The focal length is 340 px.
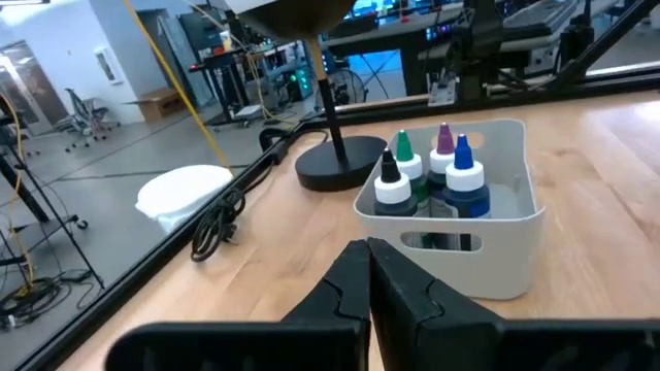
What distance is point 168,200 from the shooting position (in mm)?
1254

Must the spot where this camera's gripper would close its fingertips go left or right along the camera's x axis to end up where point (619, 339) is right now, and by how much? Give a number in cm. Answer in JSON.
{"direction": "right", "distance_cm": 2.1}

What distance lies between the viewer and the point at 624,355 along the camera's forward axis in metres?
0.036

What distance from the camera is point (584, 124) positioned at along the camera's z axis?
0.492 m

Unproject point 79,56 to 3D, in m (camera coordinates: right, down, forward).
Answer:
(-3.597, -1.892, 4.703)

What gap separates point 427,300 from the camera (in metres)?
0.065

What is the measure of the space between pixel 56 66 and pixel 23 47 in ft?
1.176

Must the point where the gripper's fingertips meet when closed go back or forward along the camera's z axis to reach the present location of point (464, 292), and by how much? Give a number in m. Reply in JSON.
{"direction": "forward", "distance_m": 0.149}

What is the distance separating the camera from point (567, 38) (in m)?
0.669

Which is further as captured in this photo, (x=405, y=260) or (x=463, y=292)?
(x=463, y=292)

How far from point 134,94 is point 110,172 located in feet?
6.097

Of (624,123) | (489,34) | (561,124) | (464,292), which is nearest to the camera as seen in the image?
(464,292)

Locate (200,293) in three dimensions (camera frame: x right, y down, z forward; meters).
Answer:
(-0.139, 0.110, 0.351)

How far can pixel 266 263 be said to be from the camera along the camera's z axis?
14.60 inches

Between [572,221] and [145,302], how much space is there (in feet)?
1.452

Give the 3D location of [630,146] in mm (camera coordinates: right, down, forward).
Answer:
(368, -52, 408)

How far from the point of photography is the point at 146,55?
17.420 ft

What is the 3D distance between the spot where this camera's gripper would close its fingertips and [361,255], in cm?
1.9

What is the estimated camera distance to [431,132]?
37.3 centimetres

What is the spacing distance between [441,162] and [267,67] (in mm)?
4507

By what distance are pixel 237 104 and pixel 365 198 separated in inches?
174.08

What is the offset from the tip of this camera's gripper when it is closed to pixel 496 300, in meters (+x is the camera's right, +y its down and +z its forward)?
(0.117, 0.068, 0.149)

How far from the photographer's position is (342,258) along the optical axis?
89 millimetres

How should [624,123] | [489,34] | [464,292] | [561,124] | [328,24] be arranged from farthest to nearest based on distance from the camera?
[489,34], [561,124], [624,123], [328,24], [464,292]

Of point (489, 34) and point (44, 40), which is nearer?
point (489, 34)

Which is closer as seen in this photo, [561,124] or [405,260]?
[405,260]

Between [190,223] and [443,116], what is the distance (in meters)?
0.500
